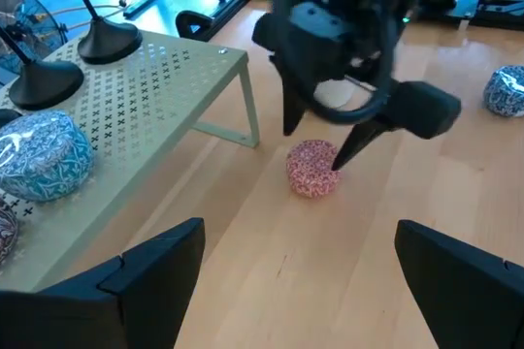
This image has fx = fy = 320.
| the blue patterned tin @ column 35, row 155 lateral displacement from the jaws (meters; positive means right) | -0.160 |
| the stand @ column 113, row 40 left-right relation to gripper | left |
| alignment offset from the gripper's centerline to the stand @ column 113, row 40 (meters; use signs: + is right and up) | -0.174, 0.079 |
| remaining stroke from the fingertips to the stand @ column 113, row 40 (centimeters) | 25.5 |
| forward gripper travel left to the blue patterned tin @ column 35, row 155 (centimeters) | 9.4 |
